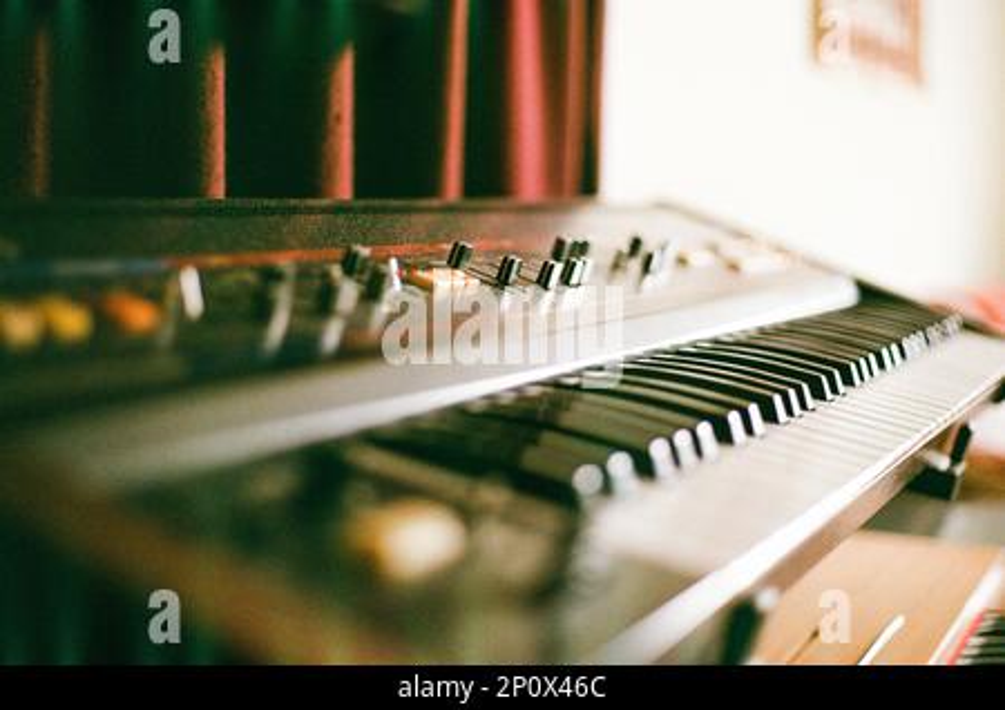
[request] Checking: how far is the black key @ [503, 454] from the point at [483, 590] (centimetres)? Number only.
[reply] 7.0
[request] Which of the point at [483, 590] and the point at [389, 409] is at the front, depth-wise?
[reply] point at [483, 590]
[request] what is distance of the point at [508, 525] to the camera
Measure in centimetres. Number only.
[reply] 39.9
